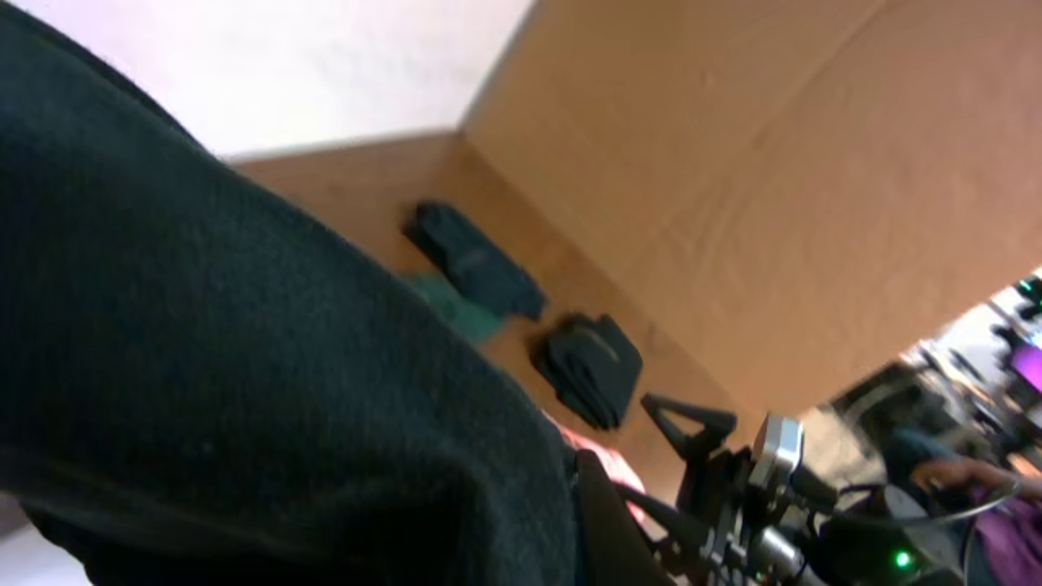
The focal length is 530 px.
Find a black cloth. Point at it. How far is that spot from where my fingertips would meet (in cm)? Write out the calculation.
Where the fingertips would meet: at (519, 481), depth ≈ 9.5 cm
Black cloth: at (490, 279), depth ≈ 72.9 cm
Forward = object depth − fingertip depth = 72.9 − 9.5 = 63.4 cm
Right of the fingertips ≈ -4.5 cm
Down from the fingertips ≈ -5.4 cm
Distance = √(forward² + right² + down²) = √(63.4² + (-4.5)² + (-5.4)²) = 63.8 cm
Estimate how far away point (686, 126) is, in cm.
86.8
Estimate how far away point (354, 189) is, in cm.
73.8
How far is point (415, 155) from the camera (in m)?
0.902
